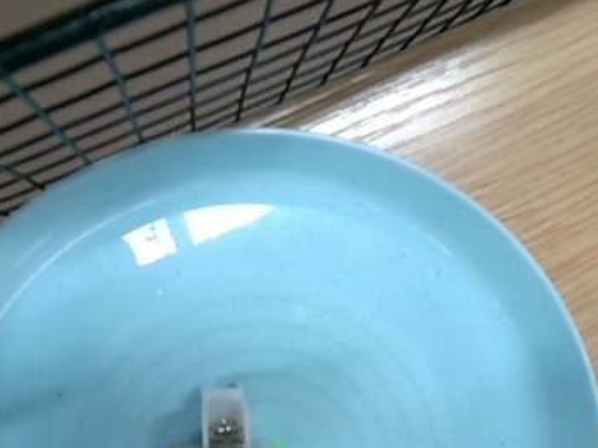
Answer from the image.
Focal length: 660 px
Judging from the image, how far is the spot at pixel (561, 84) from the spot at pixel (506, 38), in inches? Just about 0.8 in.
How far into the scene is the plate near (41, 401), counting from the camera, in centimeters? About 16.5 cm.
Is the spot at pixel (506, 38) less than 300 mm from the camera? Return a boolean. true
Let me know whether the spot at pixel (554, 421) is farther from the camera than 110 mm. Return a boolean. true
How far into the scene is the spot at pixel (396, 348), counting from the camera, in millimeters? Depth: 183 mm.
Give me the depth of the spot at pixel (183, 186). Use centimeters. 16.9 cm.
